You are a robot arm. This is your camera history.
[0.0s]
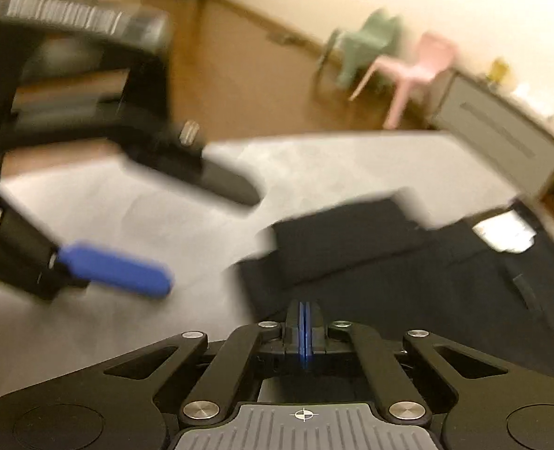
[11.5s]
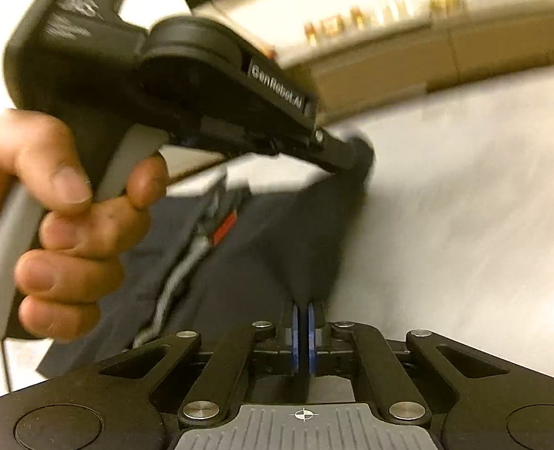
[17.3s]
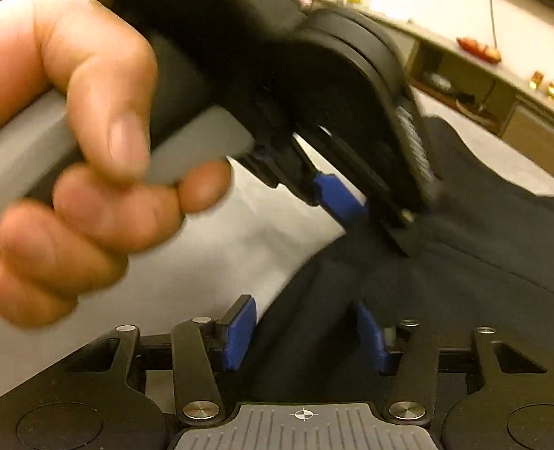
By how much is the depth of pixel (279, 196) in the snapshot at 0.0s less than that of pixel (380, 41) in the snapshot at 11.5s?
89.6 cm
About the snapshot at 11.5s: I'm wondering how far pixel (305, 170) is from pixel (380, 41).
104.4 cm
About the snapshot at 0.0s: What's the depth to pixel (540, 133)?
108.1 cm
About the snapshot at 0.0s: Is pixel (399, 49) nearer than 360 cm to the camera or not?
yes
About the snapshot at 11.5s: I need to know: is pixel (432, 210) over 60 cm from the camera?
no
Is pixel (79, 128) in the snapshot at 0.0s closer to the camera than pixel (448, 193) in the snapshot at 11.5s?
yes
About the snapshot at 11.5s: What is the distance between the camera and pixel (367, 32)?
127.9 cm
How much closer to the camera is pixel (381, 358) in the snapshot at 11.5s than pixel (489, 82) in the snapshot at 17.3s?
133.8 cm
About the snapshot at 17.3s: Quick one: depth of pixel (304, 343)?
13.5 cm
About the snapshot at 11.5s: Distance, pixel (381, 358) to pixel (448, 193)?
27.6 cm
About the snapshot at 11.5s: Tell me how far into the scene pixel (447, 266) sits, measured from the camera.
24.5 cm
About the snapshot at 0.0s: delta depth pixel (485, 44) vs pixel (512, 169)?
26.6 cm
